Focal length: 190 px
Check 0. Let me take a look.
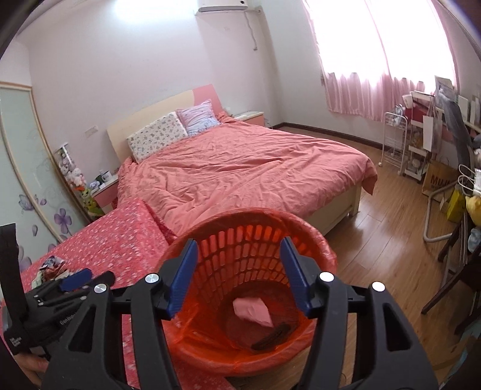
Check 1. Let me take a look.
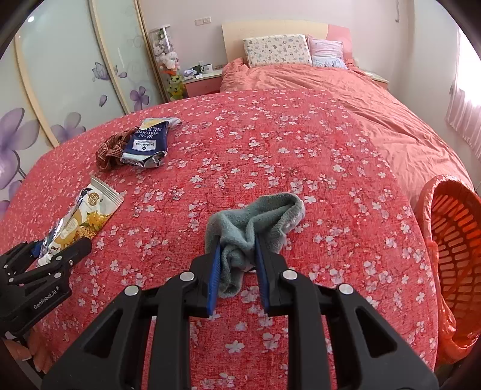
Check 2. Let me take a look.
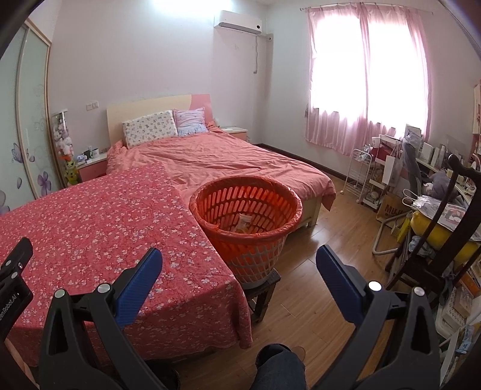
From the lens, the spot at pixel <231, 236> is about 326 millimetres away.
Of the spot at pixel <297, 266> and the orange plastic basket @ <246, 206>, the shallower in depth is the orange plastic basket @ <246, 206>.
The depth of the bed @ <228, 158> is 1430 millimetres.
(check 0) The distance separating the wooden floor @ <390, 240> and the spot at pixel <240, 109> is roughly 2372 millimetres.
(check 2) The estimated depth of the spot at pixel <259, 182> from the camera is 536 millimetres.
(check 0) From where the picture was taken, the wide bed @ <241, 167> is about 1034 millimetres away.
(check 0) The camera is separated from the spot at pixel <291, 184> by 743 millimetres.
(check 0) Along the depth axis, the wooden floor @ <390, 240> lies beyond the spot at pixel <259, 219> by 498 millimetres.
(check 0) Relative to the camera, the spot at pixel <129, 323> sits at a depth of 175 millimetres.
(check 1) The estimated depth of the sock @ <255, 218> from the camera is 116 millimetres.
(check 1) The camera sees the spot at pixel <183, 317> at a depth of 54 millimetres.
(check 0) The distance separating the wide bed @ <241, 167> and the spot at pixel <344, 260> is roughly 777 millimetres.
